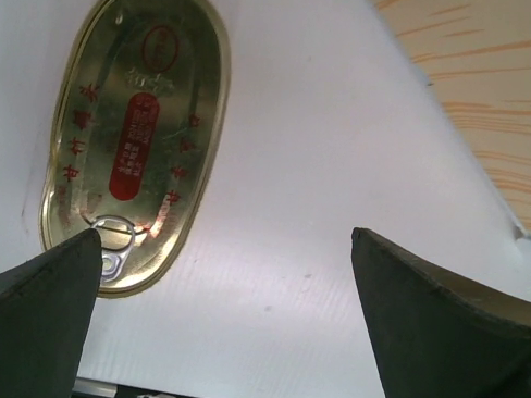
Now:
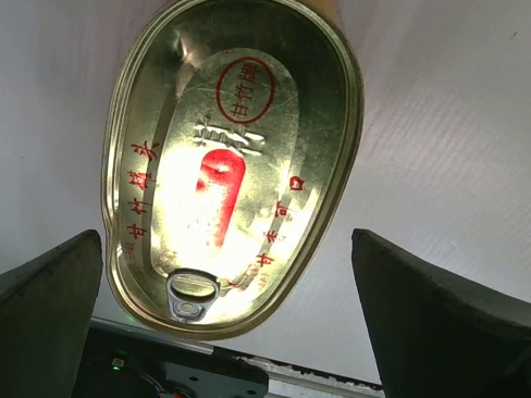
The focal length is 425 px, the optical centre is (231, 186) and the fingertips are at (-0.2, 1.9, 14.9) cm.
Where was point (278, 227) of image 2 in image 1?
[182, 163]
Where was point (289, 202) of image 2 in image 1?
[190, 138]
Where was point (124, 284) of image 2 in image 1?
[51, 235]
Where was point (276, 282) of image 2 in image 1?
[180, 227]
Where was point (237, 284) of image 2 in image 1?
[150, 229]
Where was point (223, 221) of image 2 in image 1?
[142, 156]
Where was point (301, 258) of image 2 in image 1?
[195, 200]
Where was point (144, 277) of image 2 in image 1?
[69, 226]
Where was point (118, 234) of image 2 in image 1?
[55, 176]
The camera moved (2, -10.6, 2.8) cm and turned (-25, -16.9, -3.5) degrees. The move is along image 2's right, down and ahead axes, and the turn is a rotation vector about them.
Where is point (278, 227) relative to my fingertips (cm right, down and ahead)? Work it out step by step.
Match in image 1: (182, 163)
Lens distortion: small
Without the rotation = (182, 163) rotated by (25, 16.9, 3.5) degrees = (321, -43)
Shift in y = -43 - 227 = -270 px
Pixels from centre = -43 - 186 = -229 px
Depth = (focal length × move down - pixels from centre × move ahead) / shift = (425 × (-10.6) - (-229) × 2.8) / (-270) = (-4505 - (-641.2)) / (-270) = -3863.8 / (-270) = 14.3 cm
Right of the camera = (x - centre x) × depth / focal length = (278 - 231) × 14.3 / 425 = 1.6 cm
Down from the camera = (y - centre y) × depth / focal length = (227 - 186) × 14.3 / 425 = 1.4 cm
Offset = (right, down, depth) - fingertips = (1.6, 1.4, 14.3) - (-0.2, 1.9, 14.9) = (1.8, -0.5, -0.6) cm
Would closing now pinch that exact spot? yes
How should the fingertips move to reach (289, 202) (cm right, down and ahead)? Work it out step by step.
Match in image 1: (190, 138)
Lens distortion: small
Without the rotation = (190, 138) rotated by (25, 16.9, 3.5) degrees = (333, -77)
Shift in y = -77 - 202 = -279 px
Pixels from centre = -77 - 186 = -263 px
Depth = (focal length × move down - pixels from centre × move ahead) / shift = (425 × (-10.6) - (-263) × 2.8) / (-279) = (-4505 - (-736.4)) / (-279) = -3768.6 / (-279) = 13.5 cm
Right of the camera = (x - centre x) × depth / focal length = (289 - 231) × 13.5 / 425 = 1.8 cm
Down from the camera = (y - centre y) × depth / focal length = (202 - 186) × 13.5 / 425 = 0.5 cm
Offset = (right, down, depth) - fingertips = (1.8, 0.5, 13.5) - (-0.2, 1.9, 14.9) = (2.0, -1.4, -1.4) cm
Would closing now pinch that exact spot? no
